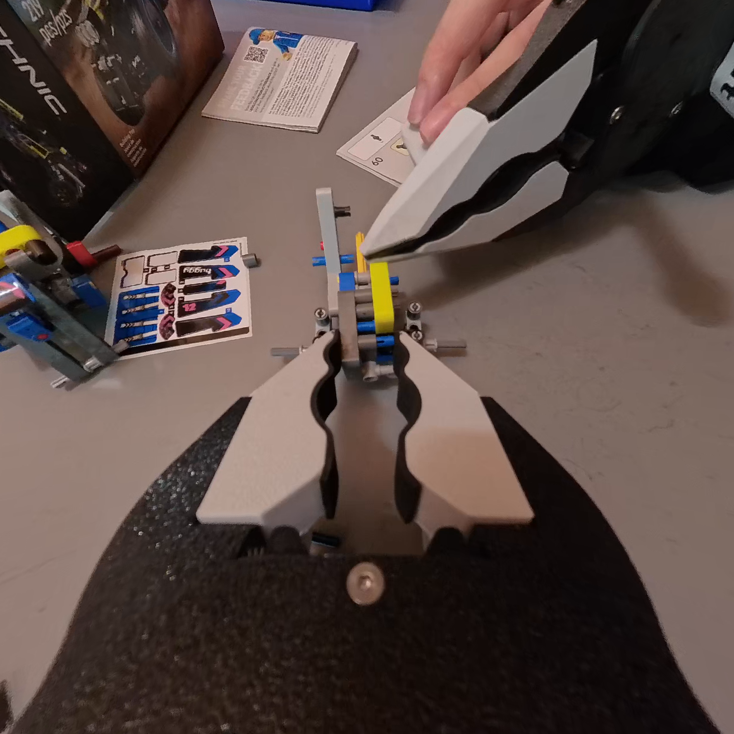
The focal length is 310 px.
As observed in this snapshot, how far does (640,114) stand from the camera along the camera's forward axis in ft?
0.432

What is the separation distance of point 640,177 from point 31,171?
15.52 inches

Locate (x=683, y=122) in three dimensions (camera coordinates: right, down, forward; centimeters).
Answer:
(19.9, -15.3, 19.5)

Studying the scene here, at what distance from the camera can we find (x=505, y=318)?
0.185 meters

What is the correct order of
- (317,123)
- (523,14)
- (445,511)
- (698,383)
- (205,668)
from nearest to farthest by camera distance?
(205,668)
(445,511)
(523,14)
(698,383)
(317,123)

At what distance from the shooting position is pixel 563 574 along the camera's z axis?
2.14 inches

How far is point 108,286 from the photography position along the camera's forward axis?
0.199m

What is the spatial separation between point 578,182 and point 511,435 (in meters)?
0.144

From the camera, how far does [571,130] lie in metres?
0.141

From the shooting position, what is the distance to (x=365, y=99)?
10.84 inches

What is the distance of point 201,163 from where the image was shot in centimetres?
24.5

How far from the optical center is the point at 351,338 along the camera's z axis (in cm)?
13.7

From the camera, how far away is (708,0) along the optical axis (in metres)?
0.105

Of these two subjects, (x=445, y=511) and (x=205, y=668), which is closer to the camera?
(x=205, y=668)

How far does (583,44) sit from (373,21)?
0.351 meters

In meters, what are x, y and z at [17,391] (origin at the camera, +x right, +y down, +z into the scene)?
(-0.189, 0.013, 0.171)

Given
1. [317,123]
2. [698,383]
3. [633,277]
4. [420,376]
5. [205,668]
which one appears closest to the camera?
[205,668]

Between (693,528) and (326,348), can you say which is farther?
(693,528)

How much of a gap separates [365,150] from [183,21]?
0.582 feet

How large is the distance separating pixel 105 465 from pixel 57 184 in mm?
170

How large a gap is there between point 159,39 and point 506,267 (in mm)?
301

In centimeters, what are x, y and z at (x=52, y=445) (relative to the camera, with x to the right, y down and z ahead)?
(-15.9, 4.0, 15.9)

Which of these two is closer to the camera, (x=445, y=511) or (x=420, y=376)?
(x=445, y=511)
